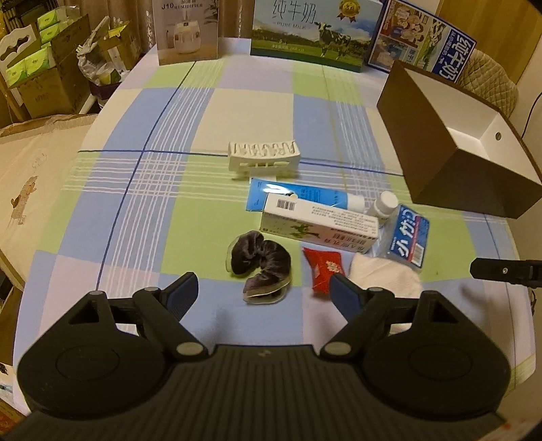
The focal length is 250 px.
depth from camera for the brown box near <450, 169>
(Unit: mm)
258
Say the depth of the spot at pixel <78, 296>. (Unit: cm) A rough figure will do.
21
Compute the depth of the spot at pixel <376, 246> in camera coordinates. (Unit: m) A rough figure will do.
0.29
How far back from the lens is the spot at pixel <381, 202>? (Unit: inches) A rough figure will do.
11
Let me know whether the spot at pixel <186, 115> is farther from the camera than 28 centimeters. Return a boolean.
True
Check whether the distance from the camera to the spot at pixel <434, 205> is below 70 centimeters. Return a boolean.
True
